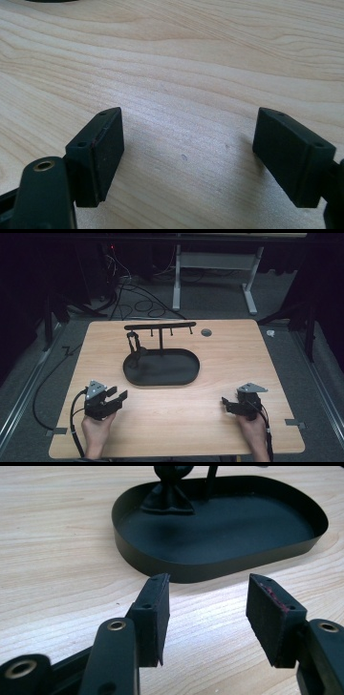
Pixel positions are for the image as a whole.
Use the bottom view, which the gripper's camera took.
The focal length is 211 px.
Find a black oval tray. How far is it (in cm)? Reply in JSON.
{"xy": [292, 550], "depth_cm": 25.5}
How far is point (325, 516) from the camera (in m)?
0.296
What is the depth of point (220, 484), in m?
0.325
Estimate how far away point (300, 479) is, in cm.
44.6
